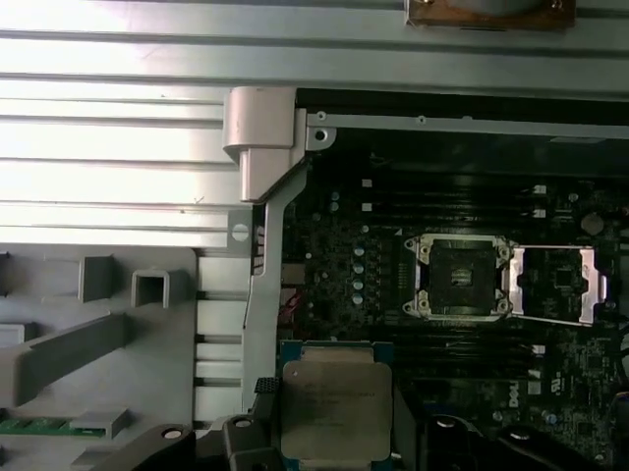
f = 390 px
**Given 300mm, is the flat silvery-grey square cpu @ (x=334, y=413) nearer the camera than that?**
yes

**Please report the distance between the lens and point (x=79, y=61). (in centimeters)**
Around 36.4cm.

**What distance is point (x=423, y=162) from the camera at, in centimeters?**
I'd estimate 31.0cm.

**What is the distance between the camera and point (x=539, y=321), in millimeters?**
About 341mm.

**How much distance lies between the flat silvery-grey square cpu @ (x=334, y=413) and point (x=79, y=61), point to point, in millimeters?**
392mm or so.

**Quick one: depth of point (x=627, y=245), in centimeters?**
It's 34.6cm away.

